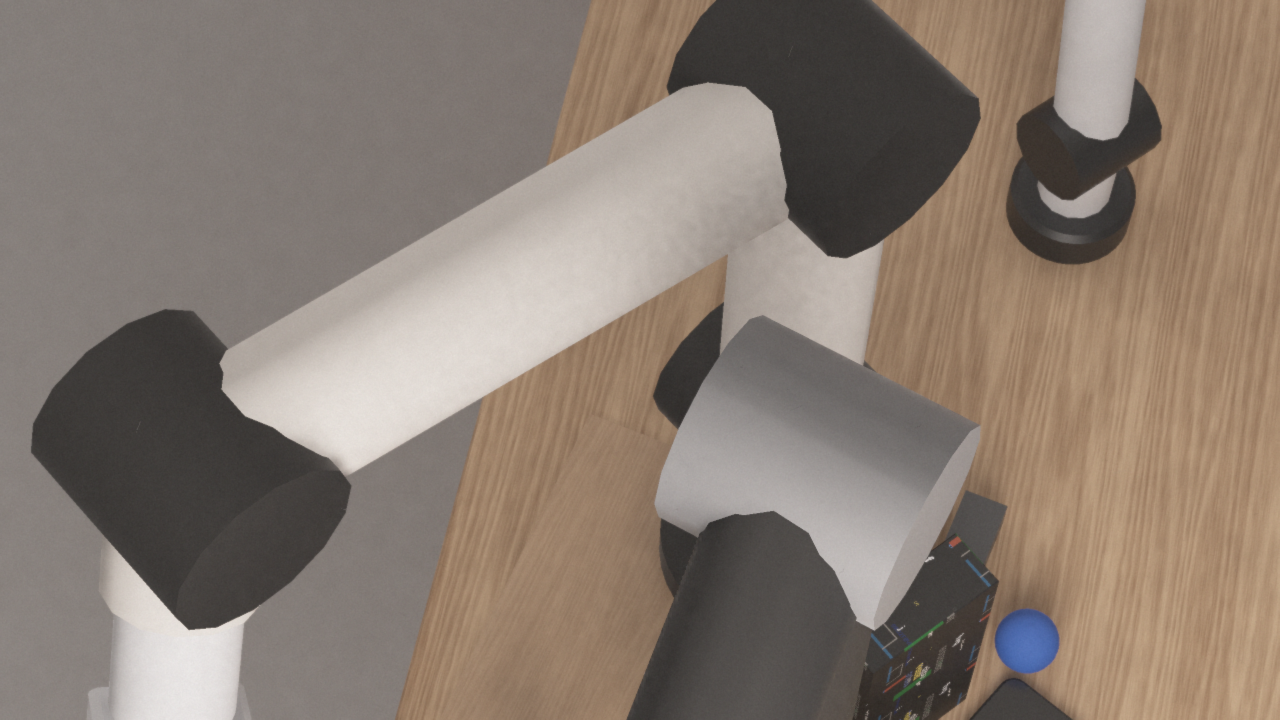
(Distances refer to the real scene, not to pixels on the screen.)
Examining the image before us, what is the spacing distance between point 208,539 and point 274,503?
0.119 feet

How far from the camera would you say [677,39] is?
2.188m

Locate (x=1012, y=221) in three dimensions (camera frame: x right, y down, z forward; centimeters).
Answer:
(24.7, -9.2, 210.8)

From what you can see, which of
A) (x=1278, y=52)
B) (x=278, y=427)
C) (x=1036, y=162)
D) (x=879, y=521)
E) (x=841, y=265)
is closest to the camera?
(x=879, y=521)

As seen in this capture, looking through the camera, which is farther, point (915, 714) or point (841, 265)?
point (915, 714)

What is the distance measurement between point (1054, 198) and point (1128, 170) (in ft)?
0.214

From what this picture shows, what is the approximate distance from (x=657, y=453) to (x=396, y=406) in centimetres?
56.2

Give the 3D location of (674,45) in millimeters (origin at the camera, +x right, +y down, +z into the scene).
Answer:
(24, -217, 2185)

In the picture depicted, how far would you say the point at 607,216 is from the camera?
1.493m

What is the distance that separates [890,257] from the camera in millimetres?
2108

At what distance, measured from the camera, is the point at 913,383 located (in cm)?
206.3

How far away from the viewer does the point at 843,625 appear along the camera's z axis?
52.56 inches

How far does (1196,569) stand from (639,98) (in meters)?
0.496

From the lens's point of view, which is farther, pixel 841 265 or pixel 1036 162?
pixel 1036 162

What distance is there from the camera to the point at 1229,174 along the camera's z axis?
2144mm

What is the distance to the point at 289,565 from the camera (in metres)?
1.521

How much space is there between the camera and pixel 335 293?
1505 millimetres

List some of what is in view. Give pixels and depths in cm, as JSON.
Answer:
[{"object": "ball", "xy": [1027, 641], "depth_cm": 193.6}]
